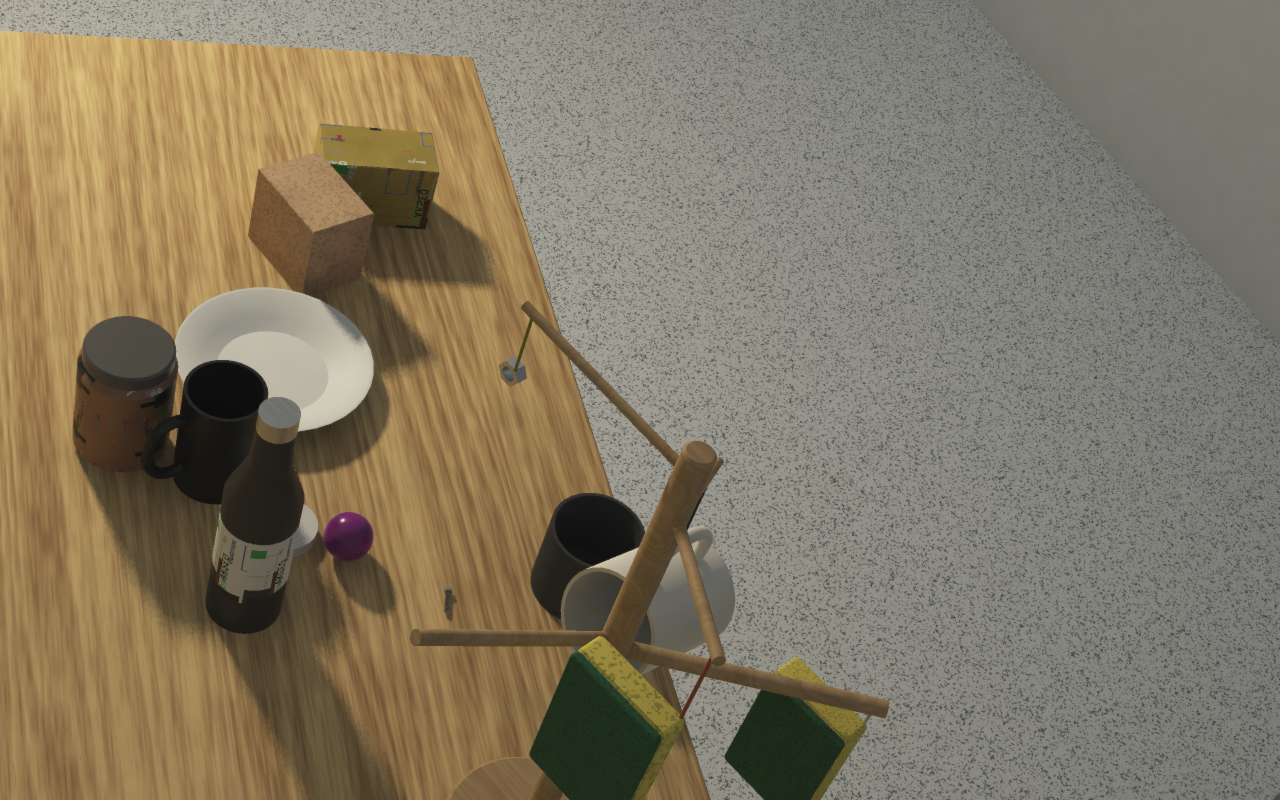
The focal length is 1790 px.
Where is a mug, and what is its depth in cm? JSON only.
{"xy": [208, 435], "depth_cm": 142.9}
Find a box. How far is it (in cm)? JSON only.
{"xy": [384, 170], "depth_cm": 172.1}
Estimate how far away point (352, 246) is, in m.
1.670
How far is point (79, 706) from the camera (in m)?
1.332
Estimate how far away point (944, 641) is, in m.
2.850
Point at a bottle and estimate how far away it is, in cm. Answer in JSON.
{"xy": [258, 525], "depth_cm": 131.6}
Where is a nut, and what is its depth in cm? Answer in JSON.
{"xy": [510, 374], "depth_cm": 114.6}
